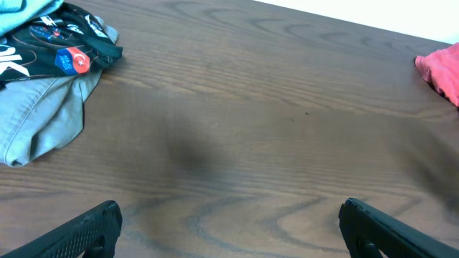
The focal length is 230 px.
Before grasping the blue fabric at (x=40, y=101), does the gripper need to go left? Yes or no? yes
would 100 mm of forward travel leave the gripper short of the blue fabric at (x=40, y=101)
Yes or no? yes
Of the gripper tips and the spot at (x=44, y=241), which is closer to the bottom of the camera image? the spot at (x=44, y=241)
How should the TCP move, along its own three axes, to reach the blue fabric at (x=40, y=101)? 233 mm left, then 21 mm down, then 196 mm forward
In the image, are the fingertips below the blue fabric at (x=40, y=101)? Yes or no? yes
